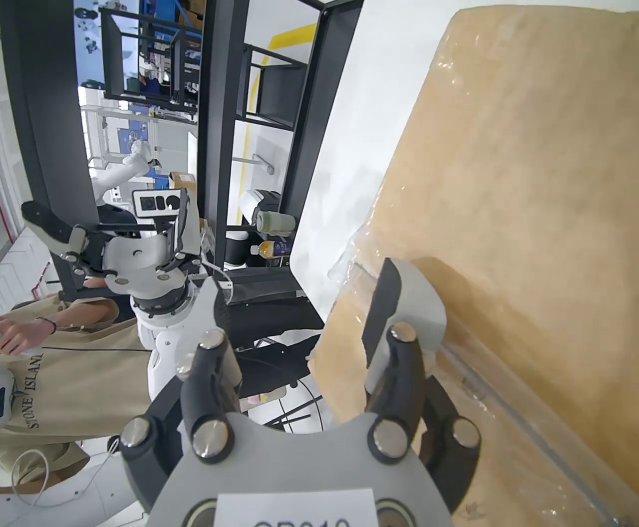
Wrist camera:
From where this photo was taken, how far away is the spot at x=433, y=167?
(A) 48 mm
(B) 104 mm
B

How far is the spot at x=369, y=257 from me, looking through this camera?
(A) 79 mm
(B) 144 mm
B

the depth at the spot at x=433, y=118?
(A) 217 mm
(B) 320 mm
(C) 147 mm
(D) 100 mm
D

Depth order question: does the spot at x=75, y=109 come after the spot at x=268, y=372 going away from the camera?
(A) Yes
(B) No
B

